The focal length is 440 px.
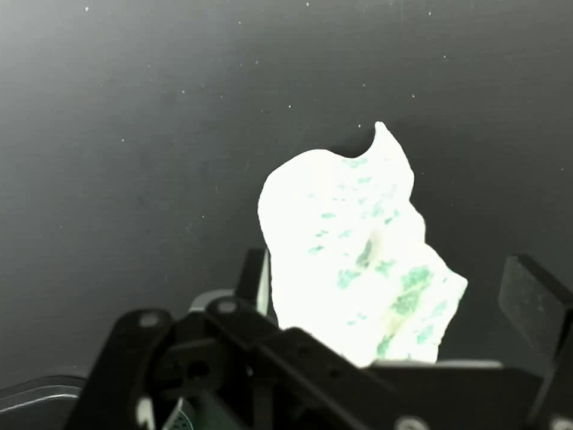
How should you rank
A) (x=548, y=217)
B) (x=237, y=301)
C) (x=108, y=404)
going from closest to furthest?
(x=108, y=404), (x=237, y=301), (x=548, y=217)

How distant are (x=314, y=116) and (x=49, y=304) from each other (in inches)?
12.08

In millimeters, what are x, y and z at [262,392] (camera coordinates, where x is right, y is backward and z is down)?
(-5, -97, 39)

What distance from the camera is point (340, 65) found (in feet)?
1.072

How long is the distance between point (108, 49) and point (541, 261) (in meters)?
0.387

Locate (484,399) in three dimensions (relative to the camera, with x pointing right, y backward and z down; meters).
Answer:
(0.039, -0.085, 0.036)

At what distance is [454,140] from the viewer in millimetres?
340

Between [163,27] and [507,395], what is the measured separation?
32.5 cm

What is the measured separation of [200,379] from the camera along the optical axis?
11.6 cm

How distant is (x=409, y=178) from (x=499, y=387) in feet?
0.793

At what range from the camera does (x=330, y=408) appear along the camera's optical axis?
0.248 ft

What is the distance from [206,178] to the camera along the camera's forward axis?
0.367 m

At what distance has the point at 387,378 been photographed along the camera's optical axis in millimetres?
89

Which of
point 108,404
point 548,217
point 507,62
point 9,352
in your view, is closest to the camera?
point 108,404

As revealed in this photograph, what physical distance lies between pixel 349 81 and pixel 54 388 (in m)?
0.414

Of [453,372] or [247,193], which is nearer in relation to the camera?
[453,372]

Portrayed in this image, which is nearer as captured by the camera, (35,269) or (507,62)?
(507,62)

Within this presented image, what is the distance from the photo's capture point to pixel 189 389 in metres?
0.115

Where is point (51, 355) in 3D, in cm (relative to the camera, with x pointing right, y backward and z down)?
(-23.6, -45.0, 14.1)

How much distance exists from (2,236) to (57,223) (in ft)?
0.180

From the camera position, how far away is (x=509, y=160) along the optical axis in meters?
0.341

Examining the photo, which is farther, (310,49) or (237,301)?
(310,49)

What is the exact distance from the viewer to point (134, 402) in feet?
0.271
